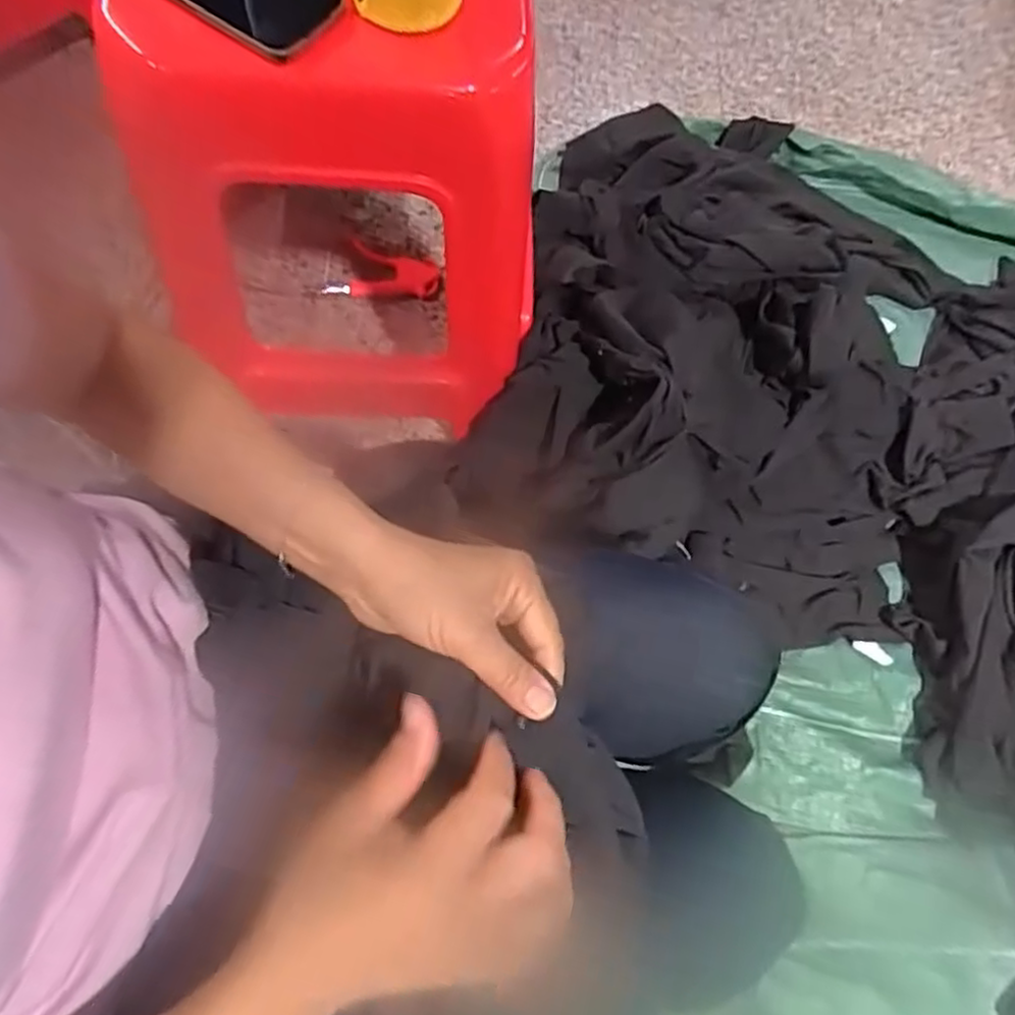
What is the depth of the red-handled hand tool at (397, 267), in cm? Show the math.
Edges: (324, 284), (441, 289)
Real span across the view ≈ 16.3 cm
Span in the image = √((441 - 324)² + (289 - 284)²) = 117 px
Focal length ≈ 710 px
Depth = focal length · real span / span in the image = 710 · 16.3 / 117 = 98.9 cm
